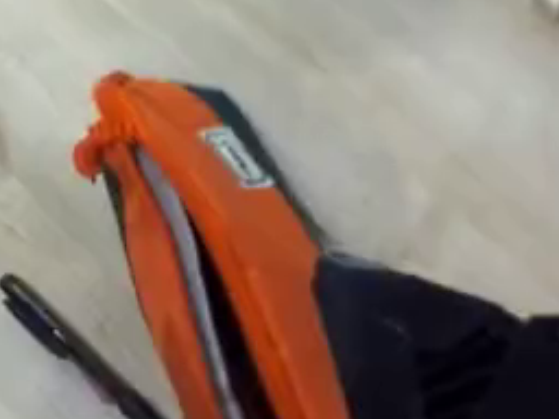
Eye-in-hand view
Figure out whether the bag seen at (x=217, y=310) or the black pen seen at (x=84, y=363) is nearer the camera.

the bag

Need depth of pixel (x=442, y=160) from the camera.

39.6 centimeters

How far is pixel (x=77, y=204) from pixel (x=1, y=132)?

6.7 centimeters

From the camera, how far is pixel (x=503, y=134)?

39.4 centimeters

closer to camera: pixel (x=129, y=116) or pixel (x=339, y=249)?

pixel (x=129, y=116)

Compute the depth of pixel (x=1, y=132) in camera coordinates.

43.9 centimeters

How far away from the viewer does pixel (x=77, y=204) sit?

42.3 centimeters

